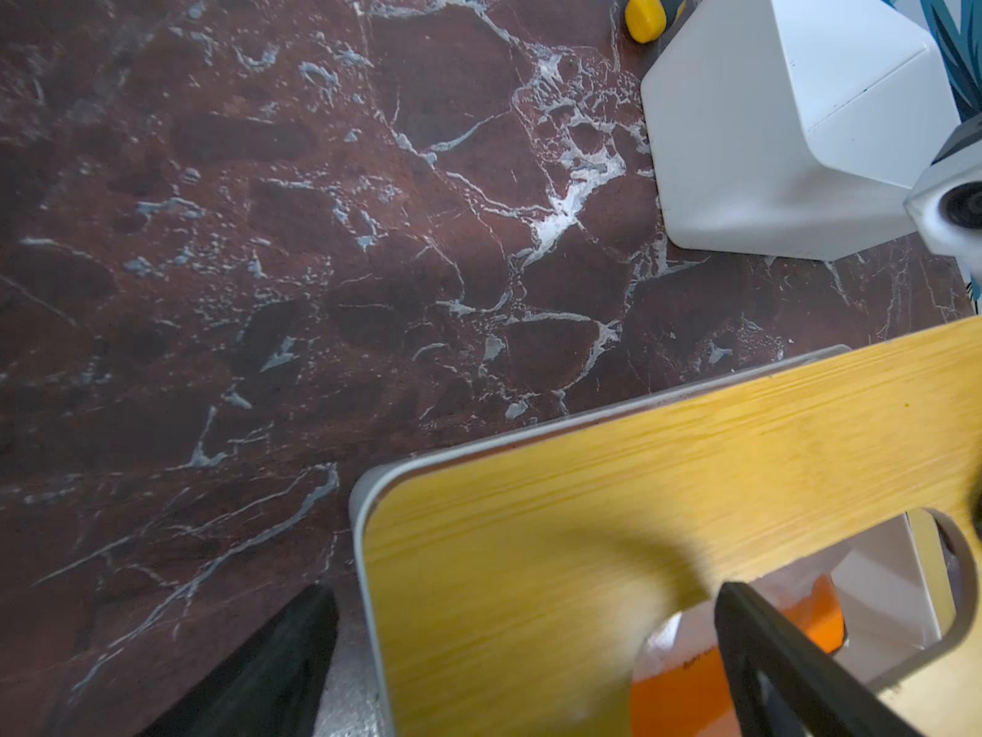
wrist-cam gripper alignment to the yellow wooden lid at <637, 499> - Right: 2.7 cm; up: 1.7 cm
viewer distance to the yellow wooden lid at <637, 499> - 9.9 cm
